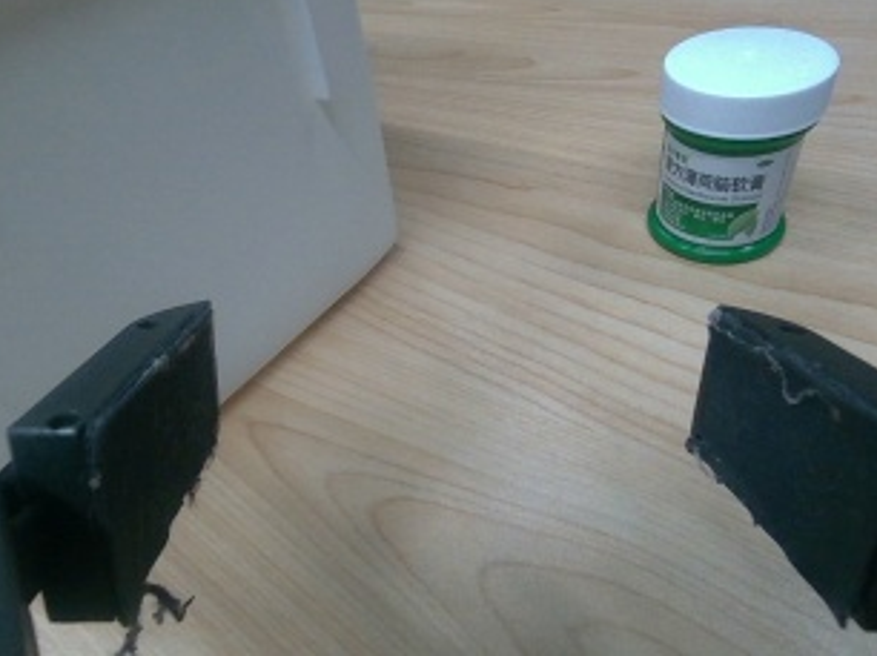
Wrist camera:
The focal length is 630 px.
<question>Tell me how wide the small bottle is. A rough figure will do.</question>
<answer>3 centimeters.</answer>
<question>Give the depth of the small bottle relative to the camera. A rough figure will do.</question>
<answer>15 centimeters.</answer>
<question>Can u tell how long the small bottle is
A rough figure will do.</question>
<answer>7 centimeters.</answer>
